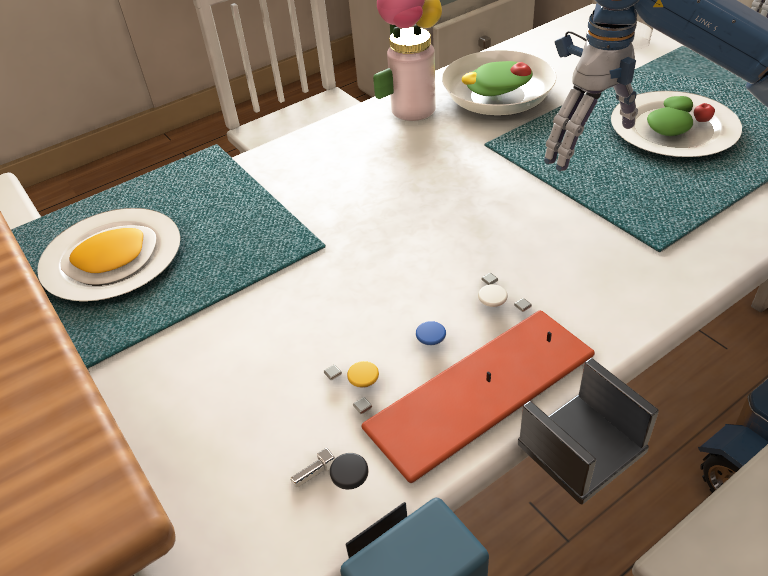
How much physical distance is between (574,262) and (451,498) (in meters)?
0.506

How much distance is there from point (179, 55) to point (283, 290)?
84.47 inches

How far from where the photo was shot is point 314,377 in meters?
1.101

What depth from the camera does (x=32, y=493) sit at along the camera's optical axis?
0.792m

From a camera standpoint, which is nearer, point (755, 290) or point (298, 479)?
point (298, 479)

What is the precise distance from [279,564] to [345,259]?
57.2cm

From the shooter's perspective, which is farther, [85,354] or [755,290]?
[755,290]

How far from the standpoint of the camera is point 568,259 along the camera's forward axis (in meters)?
1.252

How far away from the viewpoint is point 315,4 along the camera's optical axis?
2.142 m

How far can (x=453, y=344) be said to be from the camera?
44.46 inches

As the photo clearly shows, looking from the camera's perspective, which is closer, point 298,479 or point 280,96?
point 298,479

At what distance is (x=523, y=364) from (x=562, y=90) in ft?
2.819

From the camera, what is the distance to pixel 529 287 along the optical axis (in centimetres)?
120.9

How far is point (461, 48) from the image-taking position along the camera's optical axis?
2752 mm

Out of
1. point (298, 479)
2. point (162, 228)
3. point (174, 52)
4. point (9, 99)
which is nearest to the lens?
point (298, 479)

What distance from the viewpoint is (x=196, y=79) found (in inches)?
122.94

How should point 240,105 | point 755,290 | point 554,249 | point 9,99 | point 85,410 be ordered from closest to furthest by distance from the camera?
point 85,410, point 554,249, point 755,290, point 9,99, point 240,105

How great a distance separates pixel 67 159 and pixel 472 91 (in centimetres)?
203.2

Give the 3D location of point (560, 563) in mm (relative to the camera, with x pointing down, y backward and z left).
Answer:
(638, -1643, -409)

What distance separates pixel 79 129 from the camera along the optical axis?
2945 millimetres

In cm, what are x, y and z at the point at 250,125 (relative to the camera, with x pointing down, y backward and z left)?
(-50.8, -221.9, 41.8)

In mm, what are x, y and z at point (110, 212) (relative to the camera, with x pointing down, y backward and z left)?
(-150, -1407, 542)

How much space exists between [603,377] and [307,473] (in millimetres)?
419
